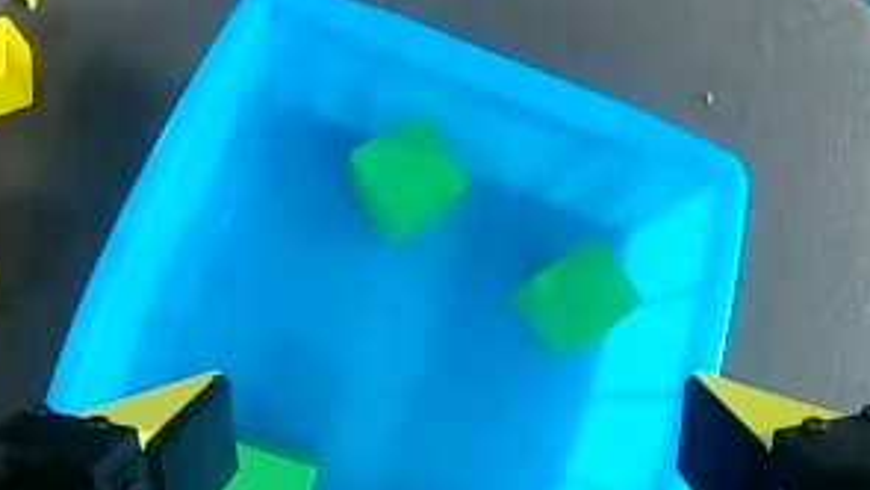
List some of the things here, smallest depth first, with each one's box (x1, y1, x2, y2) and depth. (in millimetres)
green cube: [516, 239, 640, 351], 201 mm
green cube: [351, 121, 469, 242], 205 mm

